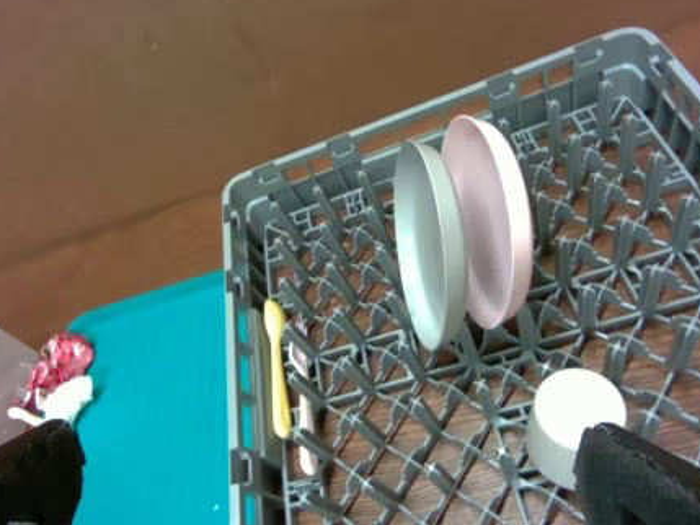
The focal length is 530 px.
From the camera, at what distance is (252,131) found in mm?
713

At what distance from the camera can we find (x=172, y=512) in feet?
1.77

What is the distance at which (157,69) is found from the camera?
2.036 ft

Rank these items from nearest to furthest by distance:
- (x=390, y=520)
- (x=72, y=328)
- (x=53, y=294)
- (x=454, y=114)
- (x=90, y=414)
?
1. (x=390, y=520)
2. (x=454, y=114)
3. (x=90, y=414)
4. (x=72, y=328)
5. (x=53, y=294)

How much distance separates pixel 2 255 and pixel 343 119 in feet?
2.04

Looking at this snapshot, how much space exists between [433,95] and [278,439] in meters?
0.47

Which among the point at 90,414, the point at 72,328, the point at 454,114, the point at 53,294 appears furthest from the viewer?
the point at 53,294

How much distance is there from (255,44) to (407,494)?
508 mm

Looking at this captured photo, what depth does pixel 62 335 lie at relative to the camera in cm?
68.8

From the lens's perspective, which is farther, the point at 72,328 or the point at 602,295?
the point at 72,328

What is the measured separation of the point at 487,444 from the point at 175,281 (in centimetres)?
45.8

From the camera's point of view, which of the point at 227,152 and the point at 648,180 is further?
the point at 227,152

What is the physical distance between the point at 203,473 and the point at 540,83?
0.56 metres

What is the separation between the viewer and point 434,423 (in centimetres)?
45.9

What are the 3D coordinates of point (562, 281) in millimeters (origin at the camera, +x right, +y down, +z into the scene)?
(198, 17, 504)

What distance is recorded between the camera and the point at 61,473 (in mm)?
87

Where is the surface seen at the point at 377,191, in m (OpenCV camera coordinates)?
(0.034, -0.089, 0.665)

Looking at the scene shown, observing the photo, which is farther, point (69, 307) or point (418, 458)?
point (69, 307)

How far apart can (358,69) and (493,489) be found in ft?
1.61

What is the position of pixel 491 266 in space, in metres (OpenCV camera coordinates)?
(0.120, 0.003, 0.457)

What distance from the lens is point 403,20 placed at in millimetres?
611

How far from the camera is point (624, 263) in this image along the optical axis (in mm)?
500

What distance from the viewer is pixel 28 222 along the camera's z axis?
805 mm
